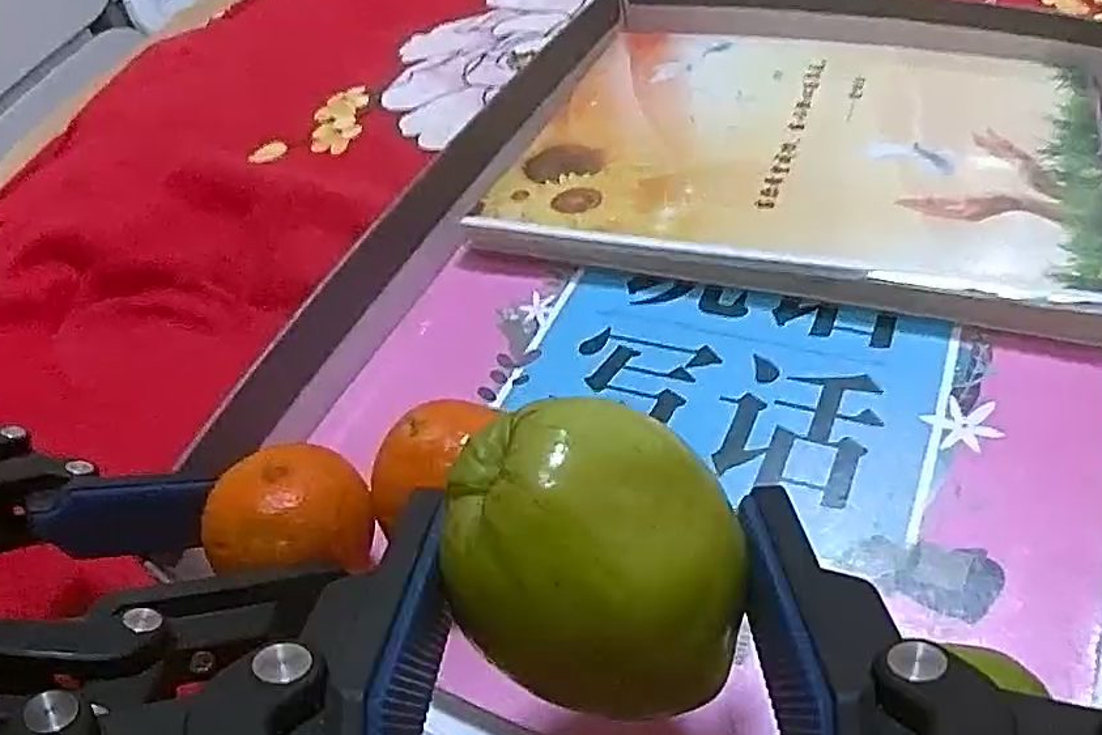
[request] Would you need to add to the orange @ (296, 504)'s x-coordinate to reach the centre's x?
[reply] yes
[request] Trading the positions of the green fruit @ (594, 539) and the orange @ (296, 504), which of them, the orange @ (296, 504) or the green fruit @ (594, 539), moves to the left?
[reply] the green fruit
